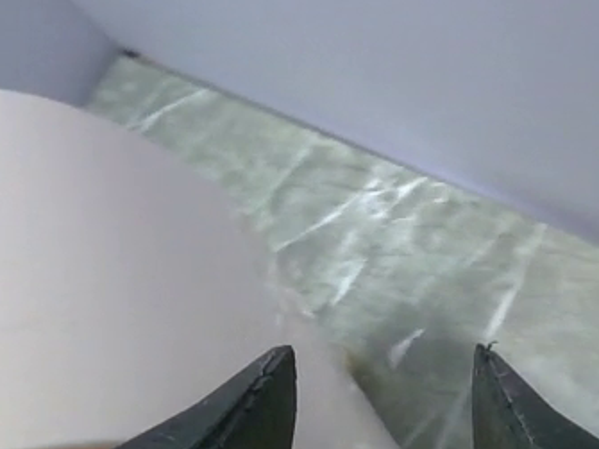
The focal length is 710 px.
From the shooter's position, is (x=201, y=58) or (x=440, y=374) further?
(x=201, y=58)

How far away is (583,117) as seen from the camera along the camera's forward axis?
241mm

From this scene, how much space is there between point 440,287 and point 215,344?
196mm

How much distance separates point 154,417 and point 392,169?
0.944 feet

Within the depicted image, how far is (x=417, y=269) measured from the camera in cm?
36.4

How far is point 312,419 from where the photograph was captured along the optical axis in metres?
0.162

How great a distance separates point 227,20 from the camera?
1.429 feet

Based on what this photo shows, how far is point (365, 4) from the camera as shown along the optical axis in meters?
0.286

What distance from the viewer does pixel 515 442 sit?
0.088 meters

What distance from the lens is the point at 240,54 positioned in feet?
1.574

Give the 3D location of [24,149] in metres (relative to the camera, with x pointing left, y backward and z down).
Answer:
(0.078, -0.216, -0.021)

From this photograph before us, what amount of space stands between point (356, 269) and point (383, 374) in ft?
0.225

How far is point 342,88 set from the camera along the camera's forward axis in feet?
1.298

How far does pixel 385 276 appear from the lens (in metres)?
0.376

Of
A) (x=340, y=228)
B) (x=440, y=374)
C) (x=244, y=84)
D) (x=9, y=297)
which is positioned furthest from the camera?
(x=244, y=84)

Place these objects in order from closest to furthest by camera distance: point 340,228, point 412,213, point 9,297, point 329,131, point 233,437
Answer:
point 233,437, point 9,297, point 412,213, point 340,228, point 329,131

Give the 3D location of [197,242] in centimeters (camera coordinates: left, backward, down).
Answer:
(2.9, -21.1, 0.5)

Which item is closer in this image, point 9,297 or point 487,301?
point 9,297

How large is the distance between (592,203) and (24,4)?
24.84 inches

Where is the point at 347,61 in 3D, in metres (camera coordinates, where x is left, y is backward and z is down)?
(-0.025, -0.357, -0.080)

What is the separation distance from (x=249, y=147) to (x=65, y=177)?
31.2 cm

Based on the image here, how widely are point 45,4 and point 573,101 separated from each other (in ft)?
2.105
